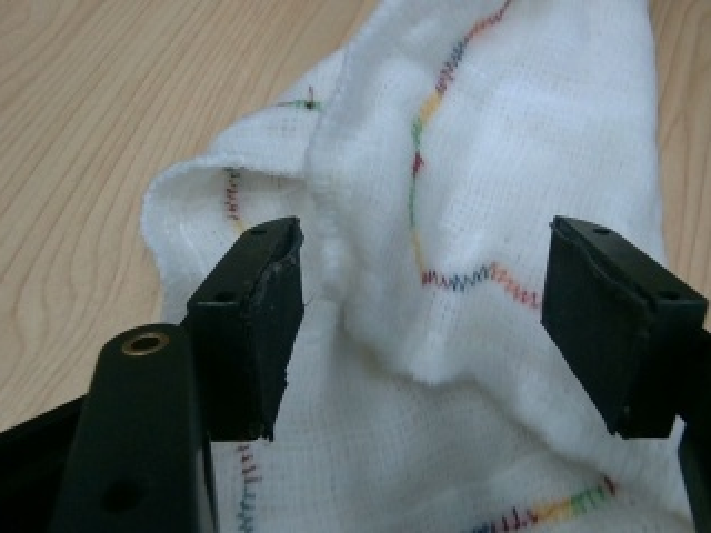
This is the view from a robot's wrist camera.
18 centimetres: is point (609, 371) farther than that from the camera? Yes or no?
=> no
